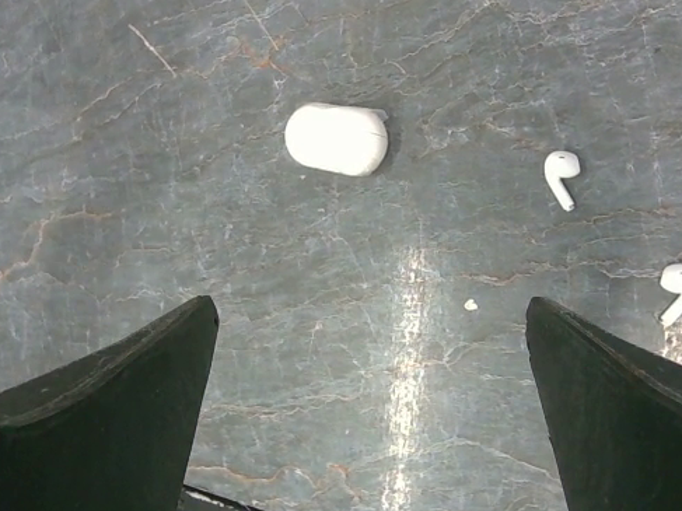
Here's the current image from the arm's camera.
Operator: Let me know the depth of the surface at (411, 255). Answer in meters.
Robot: About 0.325 m
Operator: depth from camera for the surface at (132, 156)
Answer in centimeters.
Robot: About 42.6 cm
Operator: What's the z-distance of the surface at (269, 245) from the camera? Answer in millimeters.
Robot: About 368 mm
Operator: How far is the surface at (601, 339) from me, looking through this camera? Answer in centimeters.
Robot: About 10.7 cm
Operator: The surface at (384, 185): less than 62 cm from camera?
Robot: Yes
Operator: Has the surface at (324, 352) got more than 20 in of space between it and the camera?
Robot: No
